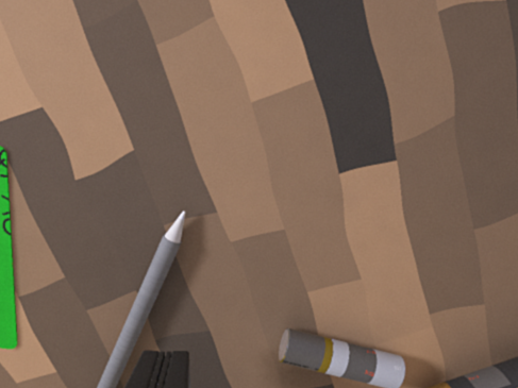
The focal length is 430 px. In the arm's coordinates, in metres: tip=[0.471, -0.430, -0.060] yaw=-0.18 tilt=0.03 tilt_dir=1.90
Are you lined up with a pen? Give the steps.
Pen: pixel (132, 327)
Going straight down, the gripper lands at: (178, 328)
Offset right in the picture ≈ -0.017 m
Offset up in the picture ≈ 0.004 m
Picture right, in the arm's axes = (cos(yaw), sin(yaw)) = (cos(-0.18), sin(-0.18)) = (0.984, -0.179)
Picture up, in the arm's axes = (-sin(yaw), cos(yaw)) = (0.179, 0.984)
Move = offset right × picture right + offset up × picture up = -0.017 × (0.984, -0.179) + 0.004 × (0.179, 0.984) = (-0.016, 0.007) m
Goal = tip + move = (0.471, -0.430) + (-0.016, 0.007) = (0.455, -0.423) m
Length of the move = √((-0.016)² + 0.007²) = 0.017 m
Lined up (within 0.02 m)? 0.017 < 0.02, so yes
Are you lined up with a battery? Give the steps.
Battery: pixel (341, 359)
Going straight down, the gripper lands at: (178, 328)
Offset right in the picture ≈ 0.067 m
Offset up in the picture ≈ -0.005 m
Picture right, in the arm's axes = (cos(yaw), sin(yaw)) = (cos(-0.18), sin(-0.18)) = (0.984, -0.179)
Picture up, in the arm's axes = (-sin(yaw), cos(yaw)) = (0.179, 0.984)
Move = offset right × picture right + offset up × picture up = 0.067 × (0.984, -0.179) + (-0.005) × (0.179, 0.984) = (0.065, -0.017) m
Goal = tip + move = (0.471, -0.430) + (0.065, -0.017) = (0.536, -0.447) m
Length of the move = √(0.065² + (-0.017)²) = 0.067 m
Lined up (within 0.02 m)? 0.067 ≥ 0.02, so no
